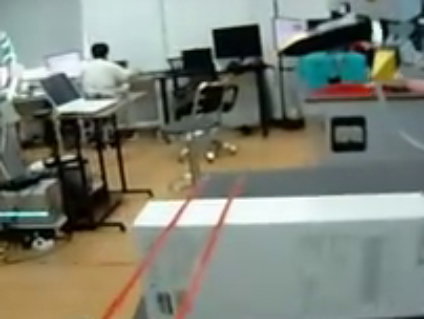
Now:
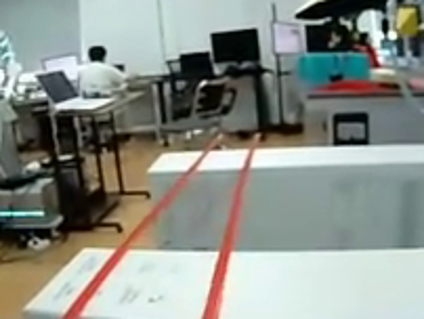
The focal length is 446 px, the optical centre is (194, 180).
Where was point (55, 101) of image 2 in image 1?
[57, 104]
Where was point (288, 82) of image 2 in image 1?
[290, 79]
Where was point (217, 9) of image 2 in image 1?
[219, 3]
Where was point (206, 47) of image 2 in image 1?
[208, 43]
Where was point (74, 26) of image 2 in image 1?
[76, 22]
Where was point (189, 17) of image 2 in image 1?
[192, 11]
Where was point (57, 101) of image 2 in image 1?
[59, 104]
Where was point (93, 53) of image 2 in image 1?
[95, 50]
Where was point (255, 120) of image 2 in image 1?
[257, 116]
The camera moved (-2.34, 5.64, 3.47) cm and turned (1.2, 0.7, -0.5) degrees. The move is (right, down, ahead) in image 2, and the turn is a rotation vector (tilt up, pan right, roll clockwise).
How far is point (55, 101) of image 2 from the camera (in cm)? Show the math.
Match in image 1: (57, 104)
Lens distortion: too large to triangulate
Depth by eye ≈ 242.1 cm
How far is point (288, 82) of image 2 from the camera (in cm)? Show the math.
Match in image 1: (290, 79)
Lens distortion: small
Without the rotation = (290, 79) rotated by (-1.2, -0.7, 0.5) degrees = (285, 90)
Disparity in y = 90 - 82 = 8 px, too small to triangulate
Depth by eye ≈ 489.9 cm
